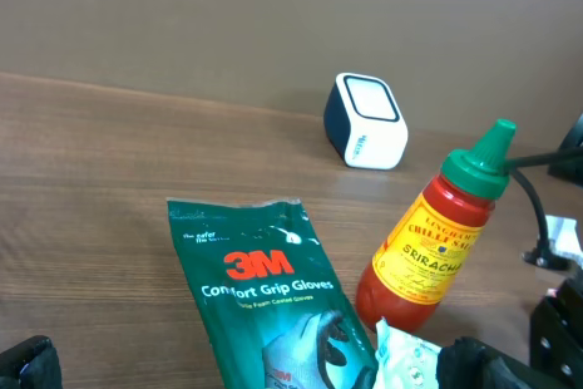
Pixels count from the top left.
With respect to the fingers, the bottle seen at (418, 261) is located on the right.
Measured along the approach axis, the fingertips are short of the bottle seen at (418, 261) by 18cm.
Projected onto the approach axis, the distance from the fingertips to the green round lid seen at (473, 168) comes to 17cm.
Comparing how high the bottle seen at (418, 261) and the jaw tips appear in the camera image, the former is higher.
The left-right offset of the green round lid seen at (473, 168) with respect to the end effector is 14cm to the right.
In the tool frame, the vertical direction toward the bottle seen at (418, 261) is down.
